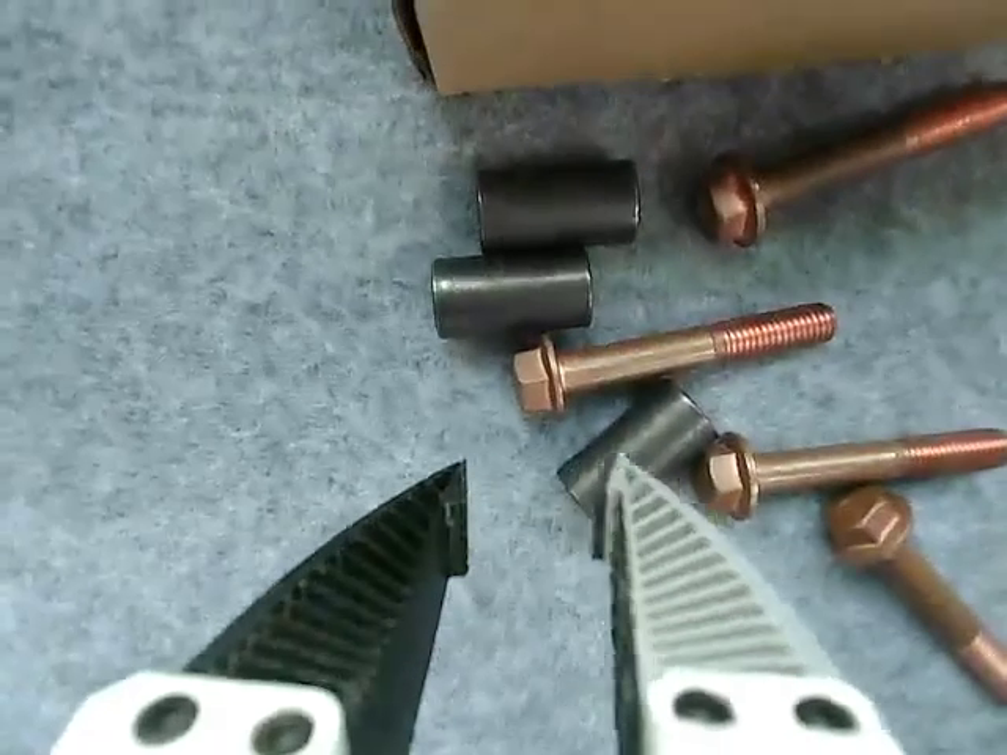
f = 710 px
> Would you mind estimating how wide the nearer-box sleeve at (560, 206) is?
0.017 m
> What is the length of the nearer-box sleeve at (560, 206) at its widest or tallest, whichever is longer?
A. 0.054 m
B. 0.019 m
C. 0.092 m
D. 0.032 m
D
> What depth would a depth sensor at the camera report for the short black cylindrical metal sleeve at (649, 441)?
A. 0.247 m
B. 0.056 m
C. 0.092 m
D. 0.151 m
D
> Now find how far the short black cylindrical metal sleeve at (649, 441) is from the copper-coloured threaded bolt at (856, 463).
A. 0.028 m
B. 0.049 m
B
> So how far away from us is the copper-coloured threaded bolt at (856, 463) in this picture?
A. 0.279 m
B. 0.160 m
B
